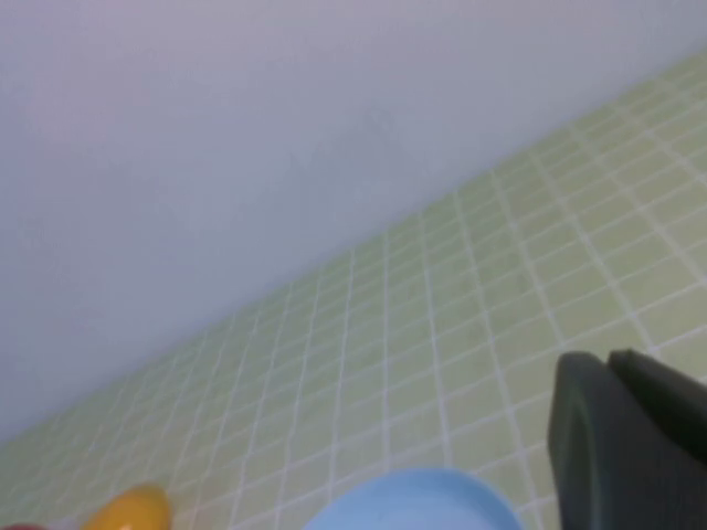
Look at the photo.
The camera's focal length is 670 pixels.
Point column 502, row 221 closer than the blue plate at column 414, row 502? no
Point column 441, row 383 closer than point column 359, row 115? yes
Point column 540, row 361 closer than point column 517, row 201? yes
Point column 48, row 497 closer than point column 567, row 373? no
